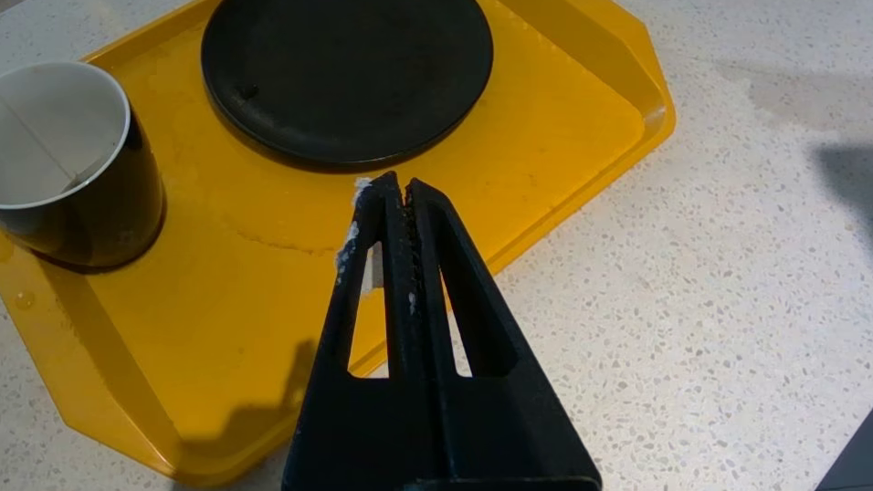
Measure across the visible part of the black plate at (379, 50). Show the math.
Actual span ≈ 20.1 cm
Endpoints: (205, 79), (489, 33)
Span in pixels = √((489 − 205)² + (79 − 33)²) = 288 px
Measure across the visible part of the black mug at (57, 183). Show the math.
Actual span ≈ 11.1 cm
Endpoints: (5, 74), (98, 268)
Span in pixels = √((98 − 5)² + (268 − 74)²) = 215 px
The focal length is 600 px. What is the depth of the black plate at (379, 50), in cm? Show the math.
Distance from the camera = focal length × actual span ÷ span in pixels = 600 × 20.1 ÷ 288 = 41.9 cm
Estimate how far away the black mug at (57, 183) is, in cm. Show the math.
Distance from the camera = focal length × actual span ÷ span in pixels = 600 × 11.1 ÷ 215 = 31.0 cm
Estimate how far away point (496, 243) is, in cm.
35.7
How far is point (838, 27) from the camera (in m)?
0.444
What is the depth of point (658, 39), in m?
0.440
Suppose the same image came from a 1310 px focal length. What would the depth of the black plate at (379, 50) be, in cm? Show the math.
Distance from the camera = focal length × actual span ÷ span in pixels = 1310 × 20.1 ÷ 288 = 91.4 cm
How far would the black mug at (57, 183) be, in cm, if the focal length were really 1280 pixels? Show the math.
Distance from the camera = focal length × actual span ÷ span in pixels = 1280 × 11.1 ÷ 215 = 66.1 cm
